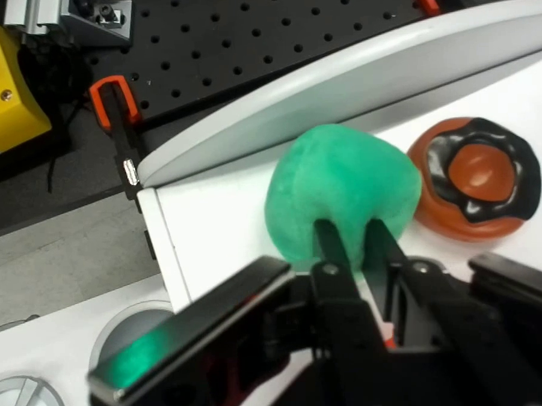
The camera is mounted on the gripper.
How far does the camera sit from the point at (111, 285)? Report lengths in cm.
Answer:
around 104.5 centimetres
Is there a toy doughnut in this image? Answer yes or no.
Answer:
yes
